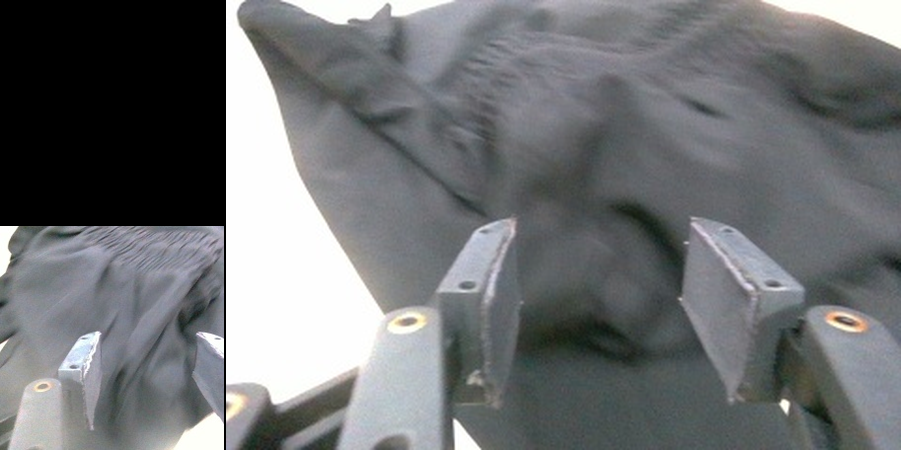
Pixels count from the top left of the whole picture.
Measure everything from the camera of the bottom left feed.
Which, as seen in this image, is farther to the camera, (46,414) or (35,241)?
(35,241)

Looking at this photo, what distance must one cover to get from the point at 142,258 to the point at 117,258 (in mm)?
29

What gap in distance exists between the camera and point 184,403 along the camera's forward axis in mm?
144

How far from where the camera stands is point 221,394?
0.250 feet

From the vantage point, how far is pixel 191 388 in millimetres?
154

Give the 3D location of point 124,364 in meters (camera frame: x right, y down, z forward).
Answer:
(0.010, 0.020, 0.165)

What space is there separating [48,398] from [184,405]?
107 millimetres

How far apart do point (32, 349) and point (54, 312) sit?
0.04 m

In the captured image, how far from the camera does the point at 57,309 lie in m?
0.21

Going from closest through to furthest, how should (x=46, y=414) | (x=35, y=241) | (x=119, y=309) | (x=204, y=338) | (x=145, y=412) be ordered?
(x=46, y=414) < (x=204, y=338) < (x=145, y=412) < (x=119, y=309) < (x=35, y=241)

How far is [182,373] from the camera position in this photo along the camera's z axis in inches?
6.31

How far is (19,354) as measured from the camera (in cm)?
19.6

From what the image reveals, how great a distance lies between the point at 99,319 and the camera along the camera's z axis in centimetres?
19.8

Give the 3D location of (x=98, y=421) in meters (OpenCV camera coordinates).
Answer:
(-0.009, 0.059, 0.151)

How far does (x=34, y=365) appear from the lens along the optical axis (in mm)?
186

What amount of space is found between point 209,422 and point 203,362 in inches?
2.43

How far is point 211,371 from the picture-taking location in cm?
8.5

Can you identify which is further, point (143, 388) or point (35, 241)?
point (35, 241)

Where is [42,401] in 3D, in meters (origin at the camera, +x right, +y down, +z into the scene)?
(-0.020, 0.018, 0.064)

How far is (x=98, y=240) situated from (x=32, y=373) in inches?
7.37

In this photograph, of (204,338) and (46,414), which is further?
(204,338)

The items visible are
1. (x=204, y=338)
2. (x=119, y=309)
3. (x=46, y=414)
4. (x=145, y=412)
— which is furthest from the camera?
(x=119, y=309)

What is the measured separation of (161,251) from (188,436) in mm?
188
